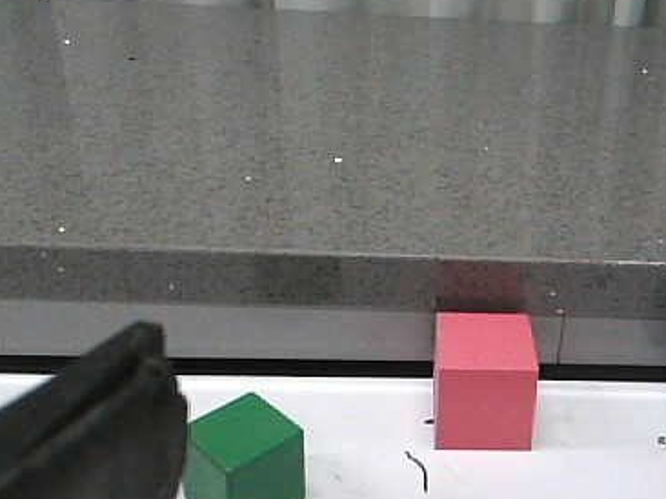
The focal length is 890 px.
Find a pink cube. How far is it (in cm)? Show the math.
Pixel: (484, 352)
Endpoints: (486, 314), (486, 448)
Apparent size = 448 - 314 = 134 px
Physical size ≈ 8.1 cm
Depth = focal length × physical size / apparent size = 890 × 8.1 / 134 = 53.8 cm
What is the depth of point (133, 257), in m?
0.559
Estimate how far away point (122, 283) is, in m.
0.567
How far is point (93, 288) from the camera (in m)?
0.569
